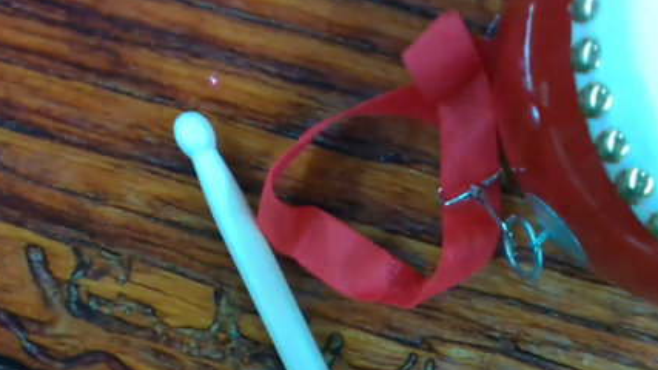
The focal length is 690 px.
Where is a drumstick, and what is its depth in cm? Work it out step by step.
Location: (271, 295)
Edge pixels: (250, 293), (284, 276)
Apparent size = sqrt((284 - 250)**2 + (293 - 276)**2) = 38 px
Real size ~ 1.5 cm
Depth = focal length * real size / apparent size = 690 * 1.5 / 38 = 27.2 cm
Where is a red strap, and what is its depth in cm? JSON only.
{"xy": [446, 100], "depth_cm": 26.7}
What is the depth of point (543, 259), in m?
0.298
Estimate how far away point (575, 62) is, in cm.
19.1
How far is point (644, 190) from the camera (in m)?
0.190
